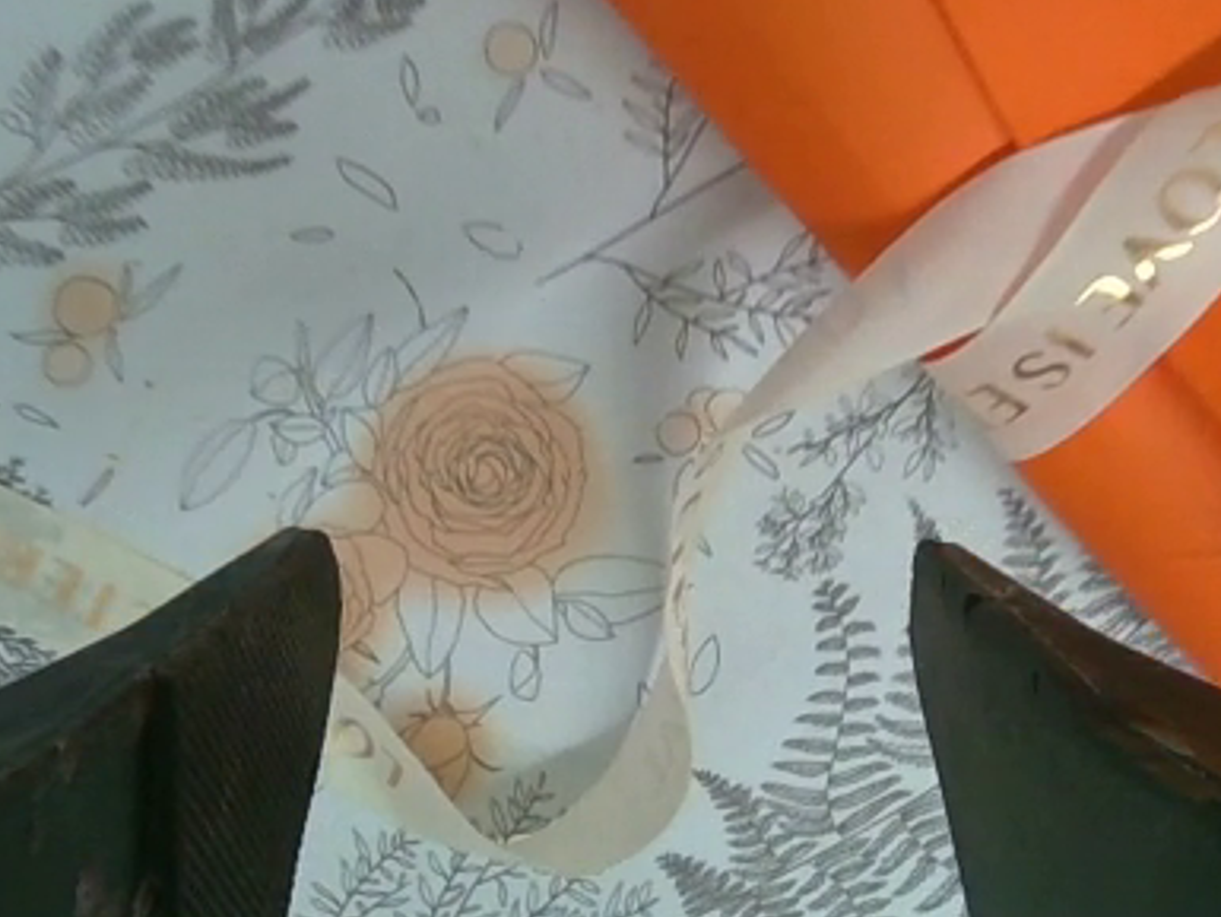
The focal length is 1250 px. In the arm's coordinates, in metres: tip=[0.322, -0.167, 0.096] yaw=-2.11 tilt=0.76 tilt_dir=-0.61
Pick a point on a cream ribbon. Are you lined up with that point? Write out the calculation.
Cream ribbon: at (1098, 249)
Spot straight below the gripper: (593, 455)
Offset right in the picture ≈ 0.074 m
Offset up in the picture ≈ 0.038 m
Picture right, in the arm's axes = (cos(yaw), sin(yaw)) = (cos(-2.11), sin(-2.11)) = (-0.513, -0.858)
Picture up, in the arm's axes = (-sin(yaw), cos(yaw)) = (0.858, -0.513)
Move = offset right × picture right + offset up × picture up = 0.074 × (-0.513, -0.858) + 0.038 × (0.858, -0.513) = (-0.005, -0.083) m
New position = tip + move = (0.322, -0.167) + (-0.005, -0.083) = (0.317, -0.250) m
Distance to move = √((-0.005)² + (-0.083)²) = 0.083 m
Lined up (within 0.02 m)? 0.083 ≥ 0.02, so no
